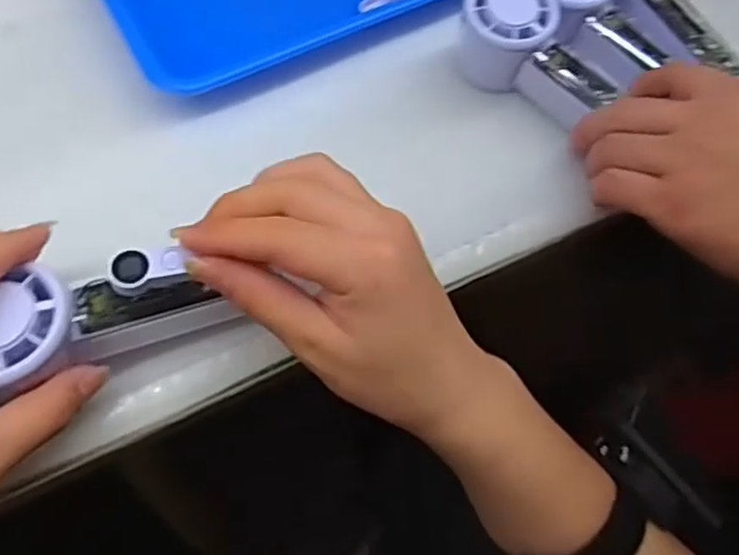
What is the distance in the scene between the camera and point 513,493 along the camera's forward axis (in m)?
0.33

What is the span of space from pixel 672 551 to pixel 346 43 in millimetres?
339

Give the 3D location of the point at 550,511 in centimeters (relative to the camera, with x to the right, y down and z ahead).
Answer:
(8.1, 10.2, 32.9)

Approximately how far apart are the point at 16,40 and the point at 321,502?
0.69m

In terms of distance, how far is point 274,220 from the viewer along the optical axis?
288 mm

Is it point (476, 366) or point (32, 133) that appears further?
point (32, 133)

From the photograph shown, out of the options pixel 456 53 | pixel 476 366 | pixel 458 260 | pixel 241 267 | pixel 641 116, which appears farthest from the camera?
pixel 456 53

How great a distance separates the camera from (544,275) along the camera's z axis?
68.6cm

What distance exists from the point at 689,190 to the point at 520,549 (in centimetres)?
18.9

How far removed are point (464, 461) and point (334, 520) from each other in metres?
0.65

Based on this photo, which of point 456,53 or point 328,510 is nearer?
point 456,53

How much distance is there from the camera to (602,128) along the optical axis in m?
0.37

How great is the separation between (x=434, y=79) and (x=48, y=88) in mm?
262

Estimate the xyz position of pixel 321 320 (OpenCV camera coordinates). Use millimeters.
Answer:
(-21, 16, 290)

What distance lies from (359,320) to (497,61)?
23.6cm

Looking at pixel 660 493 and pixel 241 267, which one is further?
pixel 660 493

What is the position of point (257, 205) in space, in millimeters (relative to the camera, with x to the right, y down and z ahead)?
(-49, -33, 293)

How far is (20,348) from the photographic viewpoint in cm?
28.9

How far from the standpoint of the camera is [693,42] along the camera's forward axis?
436 millimetres

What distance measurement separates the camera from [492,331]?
0.74 metres

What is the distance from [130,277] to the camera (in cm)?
29.1

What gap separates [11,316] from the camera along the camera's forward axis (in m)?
0.29

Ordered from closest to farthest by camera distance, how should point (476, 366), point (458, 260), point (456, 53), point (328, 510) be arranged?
point (476, 366) → point (458, 260) → point (456, 53) → point (328, 510)
